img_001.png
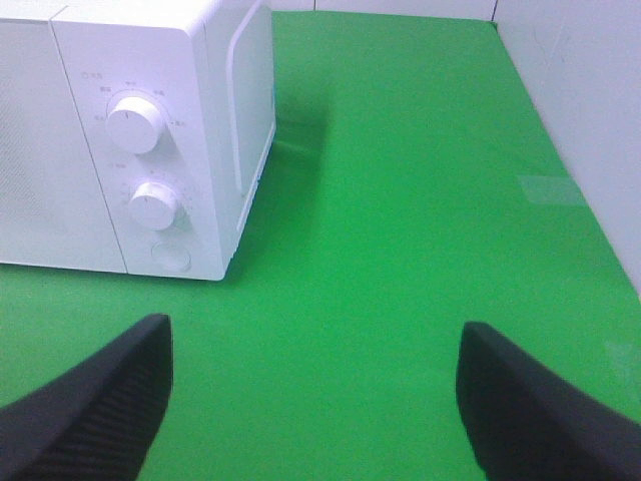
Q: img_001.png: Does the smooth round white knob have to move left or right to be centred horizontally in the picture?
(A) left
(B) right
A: (B)
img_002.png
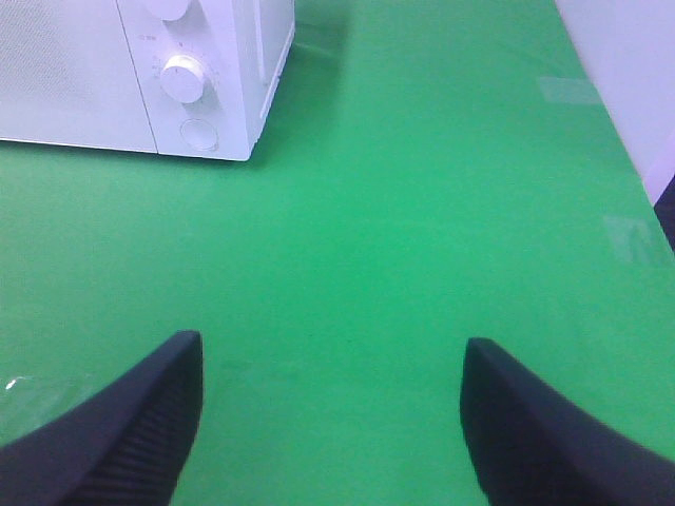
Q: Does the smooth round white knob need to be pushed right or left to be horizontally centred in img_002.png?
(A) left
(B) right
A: (B)
